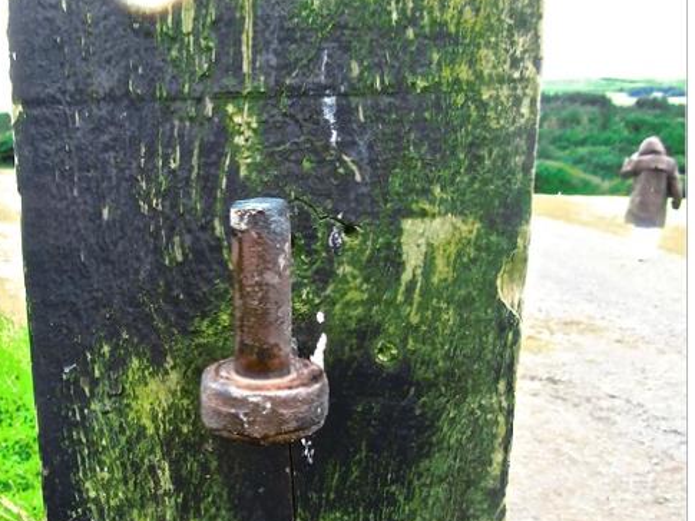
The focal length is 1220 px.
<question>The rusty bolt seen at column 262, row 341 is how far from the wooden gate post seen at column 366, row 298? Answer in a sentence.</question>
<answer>The vector from the wooden gate post seen at column 366, row 298 to the rusty bolt seen at column 262, row 341 has a length of 4.7 cm.</answer>
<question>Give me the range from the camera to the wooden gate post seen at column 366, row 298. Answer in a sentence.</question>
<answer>Along the camera's viewing axis, the wooden gate post seen at column 366, row 298 is 43.1 cm out.</answer>
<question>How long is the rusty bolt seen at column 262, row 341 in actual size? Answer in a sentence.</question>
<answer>The span of the rusty bolt seen at column 262, row 341 along its longest direction is 8.1 cm.</answer>
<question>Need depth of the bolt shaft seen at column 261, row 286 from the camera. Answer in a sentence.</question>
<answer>Along the camera's viewing axis, the bolt shaft seen at column 261, row 286 is 40.3 cm out.</answer>
